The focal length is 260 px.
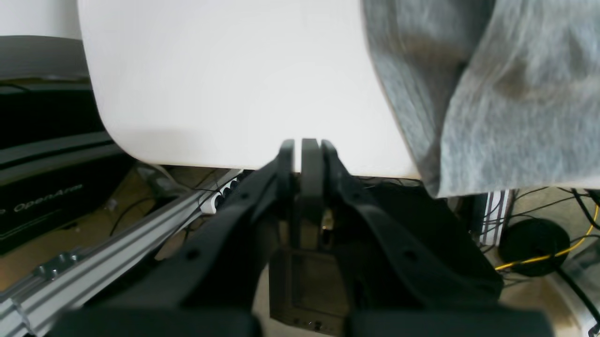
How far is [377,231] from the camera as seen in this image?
0.069 metres

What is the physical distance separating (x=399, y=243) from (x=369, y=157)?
0.410 feet

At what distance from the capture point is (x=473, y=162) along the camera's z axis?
0.164 meters

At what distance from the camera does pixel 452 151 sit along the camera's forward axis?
0.165m

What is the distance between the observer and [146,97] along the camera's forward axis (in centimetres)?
22.1

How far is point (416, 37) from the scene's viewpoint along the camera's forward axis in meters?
0.154

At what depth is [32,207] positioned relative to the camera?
0.891 metres

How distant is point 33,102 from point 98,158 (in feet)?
0.875

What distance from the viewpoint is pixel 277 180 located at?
9.4 centimetres

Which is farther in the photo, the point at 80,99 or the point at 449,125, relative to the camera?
the point at 80,99

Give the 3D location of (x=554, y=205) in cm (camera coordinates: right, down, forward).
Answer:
(76.3, 10.4, 76.7)

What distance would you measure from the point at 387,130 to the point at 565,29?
0.104 m

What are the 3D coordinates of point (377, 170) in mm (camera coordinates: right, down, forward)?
(53, -1, 187)

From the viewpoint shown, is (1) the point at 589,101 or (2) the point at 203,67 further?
(2) the point at 203,67

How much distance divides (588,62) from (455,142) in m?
0.075

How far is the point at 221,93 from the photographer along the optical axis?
0.661 ft

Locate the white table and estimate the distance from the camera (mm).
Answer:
[225, 79], 197 mm

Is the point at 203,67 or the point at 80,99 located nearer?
the point at 203,67
